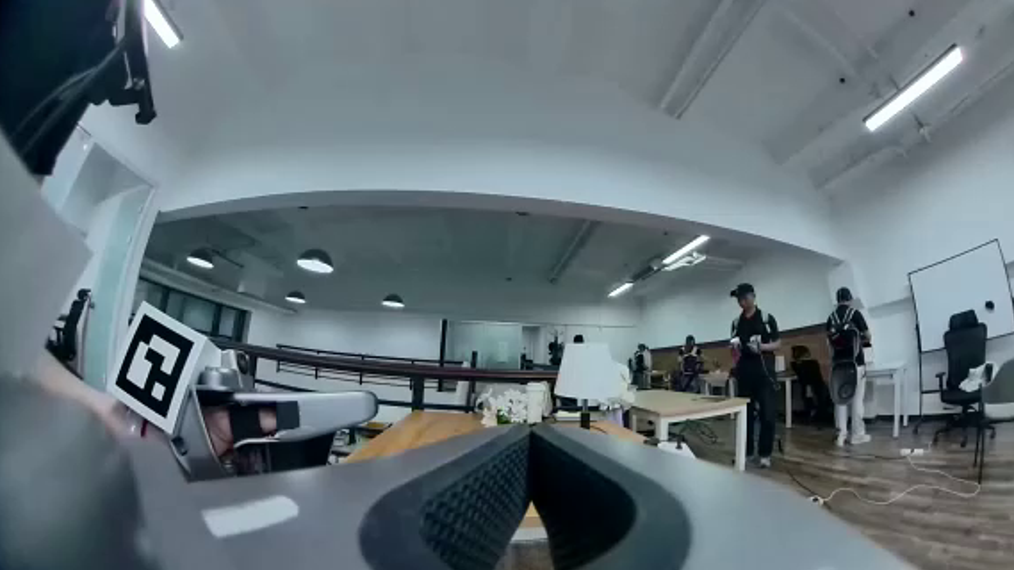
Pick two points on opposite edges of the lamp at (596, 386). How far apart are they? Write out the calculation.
Physical size ≈ 20.0 cm
Opposite edges: (556, 386), (621, 386)
Size in pixels = 621 - 556 = 65 px
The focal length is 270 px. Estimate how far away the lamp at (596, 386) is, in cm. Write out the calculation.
Distance = focal length × physical size / size in pixels = 270 × 20.0 / 65 = 83.1 cm
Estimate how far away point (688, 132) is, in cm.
218.5
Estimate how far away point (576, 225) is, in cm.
448.6
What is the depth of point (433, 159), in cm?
169.9
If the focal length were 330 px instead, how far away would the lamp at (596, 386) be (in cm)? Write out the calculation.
Distance = focal length × physical size / size in pixels = 330 × 20.0 / 65 = 101.5 cm
